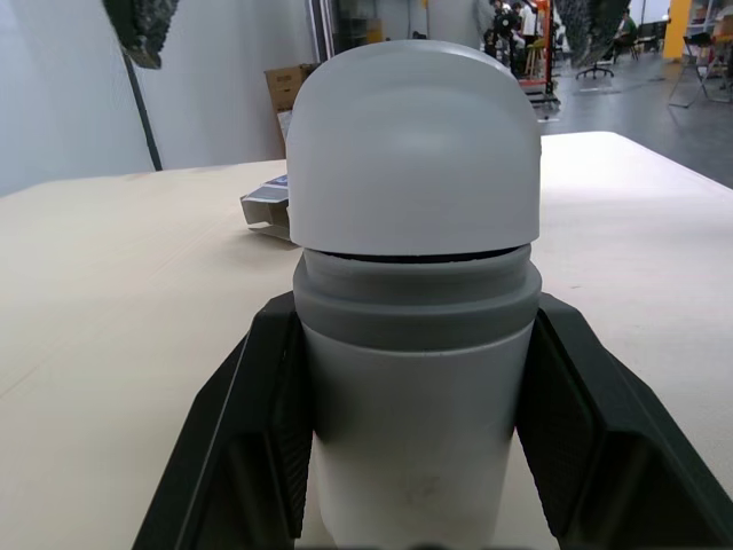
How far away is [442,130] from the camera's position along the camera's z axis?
0.205 ft

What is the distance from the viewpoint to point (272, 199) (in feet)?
1.060

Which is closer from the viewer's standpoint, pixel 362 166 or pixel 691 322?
pixel 362 166

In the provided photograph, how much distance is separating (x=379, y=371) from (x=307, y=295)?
0.053ft

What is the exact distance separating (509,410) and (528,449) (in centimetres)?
1.0

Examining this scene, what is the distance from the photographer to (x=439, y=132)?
6.2 cm

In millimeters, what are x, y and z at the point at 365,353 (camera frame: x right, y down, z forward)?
(0, 11, 66)

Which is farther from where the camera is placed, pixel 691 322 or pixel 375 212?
pixel 691 322

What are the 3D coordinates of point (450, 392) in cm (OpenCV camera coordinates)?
(1.3, 1.8, 6.7)

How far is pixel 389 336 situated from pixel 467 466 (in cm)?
3.0

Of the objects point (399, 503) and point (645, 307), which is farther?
point (645, 307)

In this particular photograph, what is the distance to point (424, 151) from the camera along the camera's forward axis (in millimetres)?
62

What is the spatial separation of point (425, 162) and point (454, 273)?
16 mm

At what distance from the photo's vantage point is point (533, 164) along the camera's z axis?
0.068 m

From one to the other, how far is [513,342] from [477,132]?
0.103 feet

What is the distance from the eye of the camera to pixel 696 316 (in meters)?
0.206

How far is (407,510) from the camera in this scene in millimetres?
79

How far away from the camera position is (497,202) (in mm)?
63

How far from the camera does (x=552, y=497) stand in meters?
0.071

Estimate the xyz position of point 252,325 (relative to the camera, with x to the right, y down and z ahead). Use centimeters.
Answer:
(-1.9, 0.8, 7.4)
